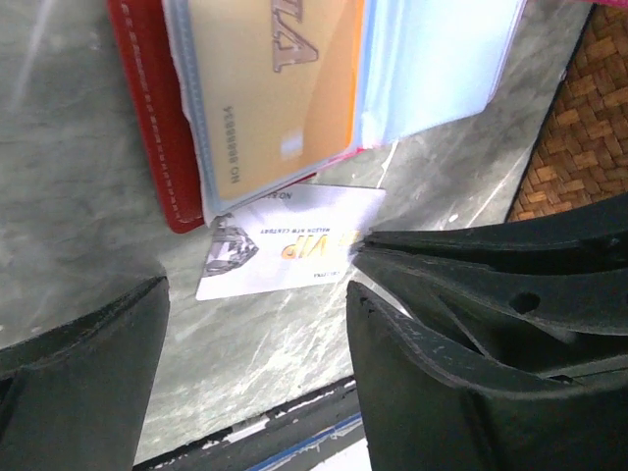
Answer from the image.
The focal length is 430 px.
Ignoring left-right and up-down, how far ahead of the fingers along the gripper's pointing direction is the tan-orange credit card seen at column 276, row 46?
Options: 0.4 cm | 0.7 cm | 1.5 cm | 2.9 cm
2.9 cm
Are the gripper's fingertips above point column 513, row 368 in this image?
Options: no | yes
yes
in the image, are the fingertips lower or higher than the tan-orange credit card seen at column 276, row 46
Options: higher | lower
lower
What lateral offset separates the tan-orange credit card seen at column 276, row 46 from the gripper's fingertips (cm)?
right: 0.6 cm
